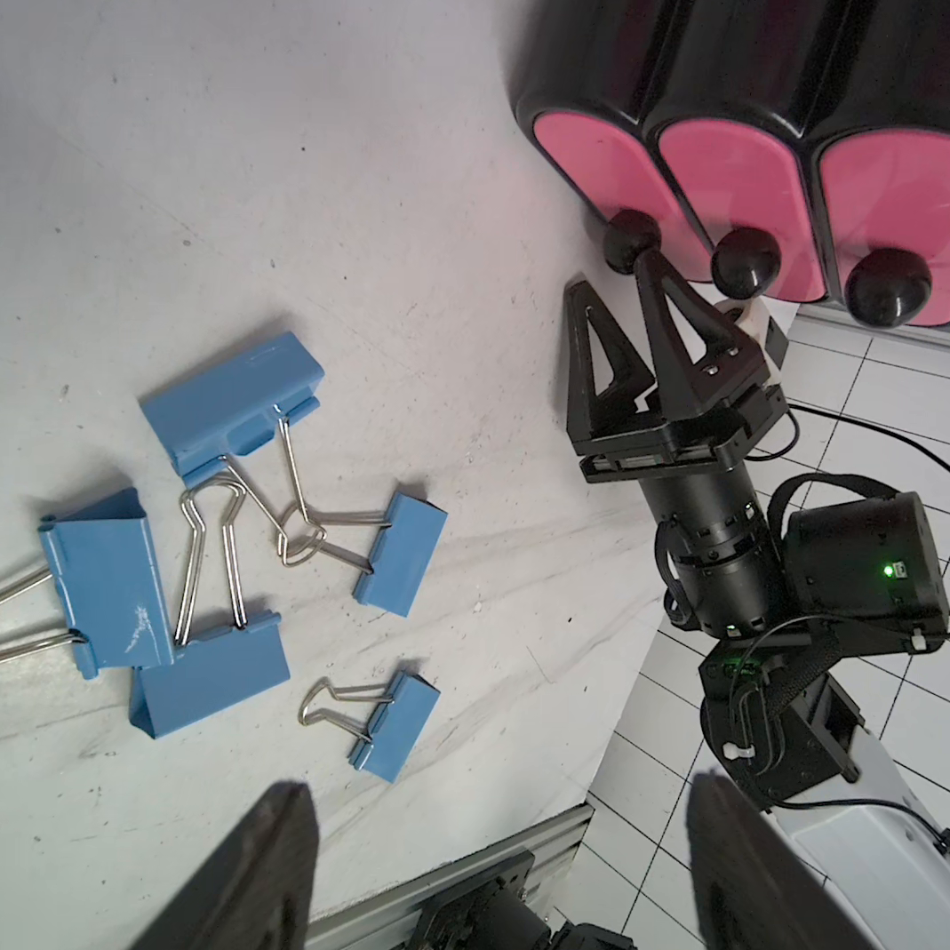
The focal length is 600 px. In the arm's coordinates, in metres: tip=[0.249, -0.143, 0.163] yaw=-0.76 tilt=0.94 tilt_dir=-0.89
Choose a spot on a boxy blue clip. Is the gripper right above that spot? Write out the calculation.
Boxy blue clip: pixel (404, 706)
Spot straight below the gripper: (65, 476)
Error right in the image ≈ 0.103 m
Error up in the image ≈ -0.194 m
Image right, in the arm's axes = (cos(yaw), sin(yaw)) = (cos(-0.76), sin(-0.76)) = (0.725, -0.689)
Image up, in the arm's axes = (-sin(yaw), cos(yaw)) = (0.689, 0.725)
Move = error right · image right + error up · image up = 0.103 · (0.725, -0.689) + (-0.194) · (0.689, 0.725) = (-0.059, -0.212) m
Goal = tip + move = (0.249, -0.143) + (-0.059, -0.212) = (0.190, -0.355) m
Distance to move = √((-0.059)² + (-0.212)²) = 0.220 m
Lined up (within 0.02 m)? 0.220 ≥ 0.02, so no
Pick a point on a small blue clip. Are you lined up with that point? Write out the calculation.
Small blue clip: pixel (215, 413)
Spot straight below the gripper: (65, 476)
Error right in the image ≈ 0.040 m
Error up in the image ≈ 0.005 m
Image right, in the arm's axes = (cos(yaw), sin(yaw)) = (cos(-0.76), sin(-0.76)) = (0.725, -0.689)
Image up, in the arm's axes = (-sin(yaw), cos(yaw)) = (0.689, 0.725)
Move = error right · image right + error up · image up = 0.040 · (0.725, -0.689) + 0.005 · (0.689, 0.725) = (0.032, -0.024) m
Goal = tip + move = (0.249, -0.143) + (0.032, -0.024) = (0.281, -0.167) m
Distance to move = √(0.032² + (-0.024)²) = 0.040 m
Lined up (within 0.02 m)? 0.040 ≥ 0.02, so no
